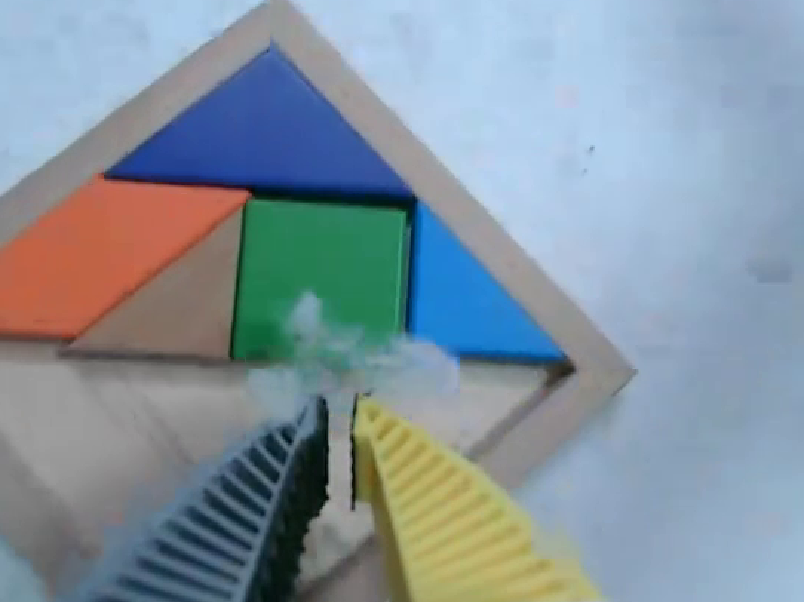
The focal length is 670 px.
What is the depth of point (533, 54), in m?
0.162
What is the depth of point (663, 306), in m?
0.157
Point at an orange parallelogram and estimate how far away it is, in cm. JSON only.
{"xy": [83, 255], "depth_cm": 15.0}
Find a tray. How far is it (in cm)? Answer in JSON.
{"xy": [515, 255], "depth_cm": 15.6}
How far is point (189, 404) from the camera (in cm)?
15.0
